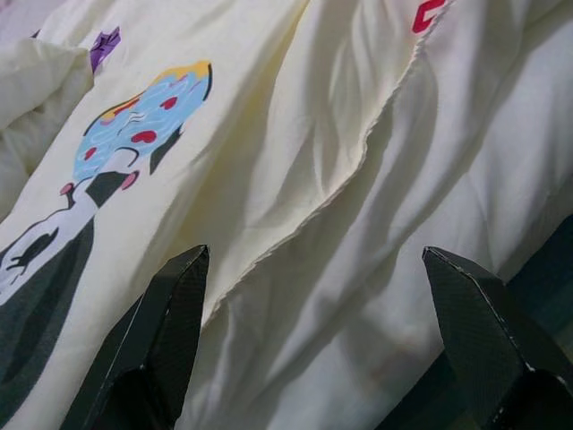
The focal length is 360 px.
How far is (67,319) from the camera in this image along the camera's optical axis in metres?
0.12

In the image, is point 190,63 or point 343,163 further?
point 190,63

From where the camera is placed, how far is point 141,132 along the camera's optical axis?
227mm

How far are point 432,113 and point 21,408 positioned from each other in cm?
19.0

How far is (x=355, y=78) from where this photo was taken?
16.5 cm

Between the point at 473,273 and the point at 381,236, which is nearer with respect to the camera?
the point at 473,273

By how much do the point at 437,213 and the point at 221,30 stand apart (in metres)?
0.22

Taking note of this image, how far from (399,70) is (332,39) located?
0.03m

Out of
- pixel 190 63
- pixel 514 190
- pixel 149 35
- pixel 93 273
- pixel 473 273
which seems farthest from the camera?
pixel 149 35

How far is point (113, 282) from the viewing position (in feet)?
0.40

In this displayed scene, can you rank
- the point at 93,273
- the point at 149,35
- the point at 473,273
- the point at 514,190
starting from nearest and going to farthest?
the point at 473,273 < the point at 93,273 < the point at 514,190 < the point at 149,35

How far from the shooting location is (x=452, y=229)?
0.17 m

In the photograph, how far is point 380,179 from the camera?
0.515ft

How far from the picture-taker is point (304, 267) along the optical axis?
15.3cm

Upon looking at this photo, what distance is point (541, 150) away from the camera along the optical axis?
173 mm

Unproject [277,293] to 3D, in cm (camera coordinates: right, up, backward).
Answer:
(-0.4, -3.4, -14.9)

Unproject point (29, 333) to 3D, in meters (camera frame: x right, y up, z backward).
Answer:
(-0.087, -0.041, -0.123)

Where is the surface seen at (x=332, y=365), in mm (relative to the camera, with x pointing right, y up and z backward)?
(20, -67, -159)

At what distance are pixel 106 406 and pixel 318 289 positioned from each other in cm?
10.5

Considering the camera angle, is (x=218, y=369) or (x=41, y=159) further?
(x=41, y=159)

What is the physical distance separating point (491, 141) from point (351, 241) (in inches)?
3.29

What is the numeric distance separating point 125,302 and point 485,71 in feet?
0.60

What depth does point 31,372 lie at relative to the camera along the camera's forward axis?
0.12 metres
